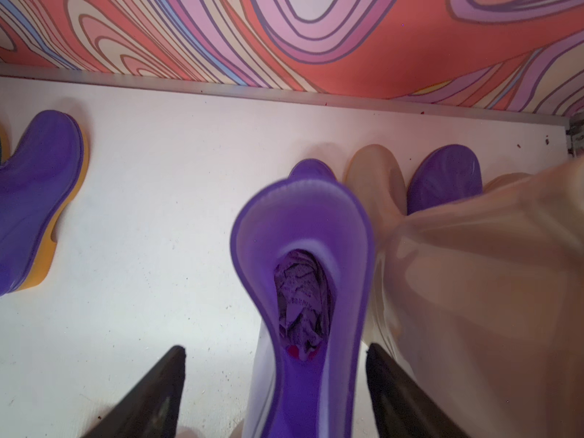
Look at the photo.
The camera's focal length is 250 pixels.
1. What advance is still needed to bring the fingertips level with the purple rain boot at (0, 207)? Give it in mm. Digits only.
196
2. With respect to the gripper, is the purple rain boot at (0, 207) located on the left or on the right?
left
